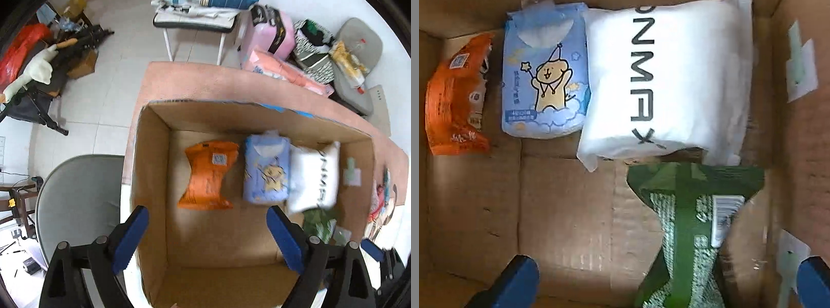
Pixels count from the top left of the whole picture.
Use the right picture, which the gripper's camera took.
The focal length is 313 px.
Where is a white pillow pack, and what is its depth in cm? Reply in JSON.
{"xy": [669, 79], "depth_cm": 18.4}
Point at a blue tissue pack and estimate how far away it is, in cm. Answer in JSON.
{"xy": [546, 69], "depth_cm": 22.3}
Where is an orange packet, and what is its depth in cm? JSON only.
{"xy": [455, 97], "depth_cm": 21.4}
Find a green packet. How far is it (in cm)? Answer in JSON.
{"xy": [690, 231], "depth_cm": 19.9}
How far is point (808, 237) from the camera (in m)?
0.17
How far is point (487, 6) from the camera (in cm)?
20.0
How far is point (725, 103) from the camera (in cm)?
19.0
